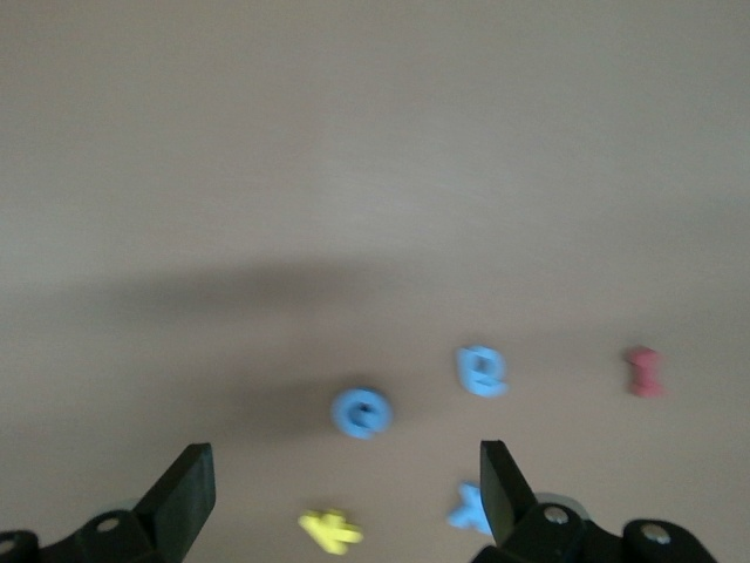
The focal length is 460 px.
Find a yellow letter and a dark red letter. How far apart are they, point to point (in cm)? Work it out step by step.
Yellow letter: pixel (329, 531), depth ≈ 30.4 cm
Dark red letter: pixel (643, 371), depth ≈ 30.9 cm
Difference in the image plane ≈ 24.1 cm
Depth difference = 30.9 − 30.4 = 0.5 cm
Distance = √(difference in the image plane² + depth difference²) = √(24.1² + 0.5²) = 24.1 cm
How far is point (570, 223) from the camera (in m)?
0.298
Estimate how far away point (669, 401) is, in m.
0.313
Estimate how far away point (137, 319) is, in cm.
28.9
